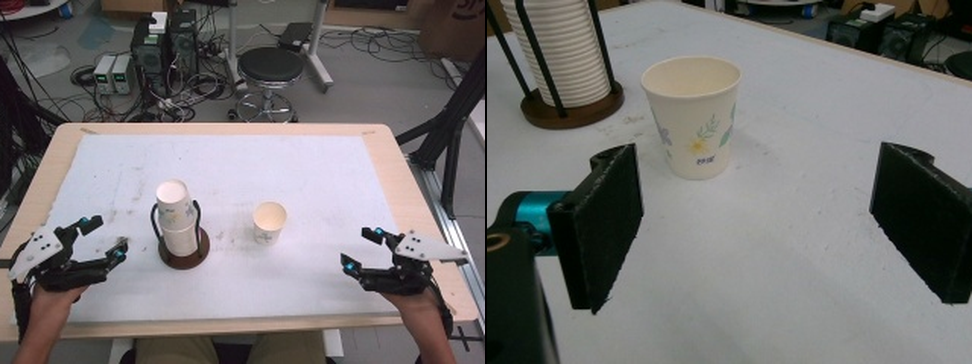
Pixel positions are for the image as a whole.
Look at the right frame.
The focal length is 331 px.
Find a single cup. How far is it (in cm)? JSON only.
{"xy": [690, 114], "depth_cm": 22.8}
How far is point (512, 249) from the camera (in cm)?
6.4
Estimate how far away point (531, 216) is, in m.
0.079
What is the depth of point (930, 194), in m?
0.082
